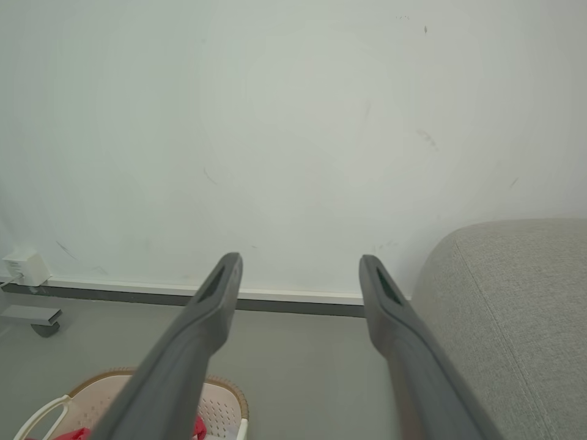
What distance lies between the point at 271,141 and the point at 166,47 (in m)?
0.23

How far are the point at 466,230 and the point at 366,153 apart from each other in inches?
8.57

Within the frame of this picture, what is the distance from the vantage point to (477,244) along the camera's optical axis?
1.268ft

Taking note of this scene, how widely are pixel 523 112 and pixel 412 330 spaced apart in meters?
0.56

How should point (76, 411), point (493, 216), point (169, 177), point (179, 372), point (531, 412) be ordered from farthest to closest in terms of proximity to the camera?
1. point (169, 177)
2. point (493, 216)
3. point (76, 411)
4. point (531, 412)
5. point (179, 372)

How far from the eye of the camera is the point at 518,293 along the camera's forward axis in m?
0.29

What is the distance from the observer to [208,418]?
472 mm

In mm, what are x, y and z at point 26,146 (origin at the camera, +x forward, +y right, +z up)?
(680, -601, 165)

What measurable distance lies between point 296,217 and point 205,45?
13.59 inches

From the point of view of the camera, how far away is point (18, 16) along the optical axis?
550 mm

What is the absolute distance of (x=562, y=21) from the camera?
410mm

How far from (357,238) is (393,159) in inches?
7.00

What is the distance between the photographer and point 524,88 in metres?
0.46

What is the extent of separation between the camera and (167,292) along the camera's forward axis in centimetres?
79.8

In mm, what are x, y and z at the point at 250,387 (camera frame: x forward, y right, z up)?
(584, -89, -341)

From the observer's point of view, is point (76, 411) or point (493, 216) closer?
point (76, 411)

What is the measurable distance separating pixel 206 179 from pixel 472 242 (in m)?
0.50

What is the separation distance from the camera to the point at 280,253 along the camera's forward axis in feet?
2.25

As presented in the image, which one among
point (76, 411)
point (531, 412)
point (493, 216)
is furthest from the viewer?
point (493, 216)

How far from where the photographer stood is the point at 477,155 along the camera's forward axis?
514mm

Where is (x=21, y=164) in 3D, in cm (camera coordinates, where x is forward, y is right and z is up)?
(70.6, -63.9, 13.1)

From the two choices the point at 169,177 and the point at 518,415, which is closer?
the point at 518,415

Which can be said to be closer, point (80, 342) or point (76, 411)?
point (76, 411)
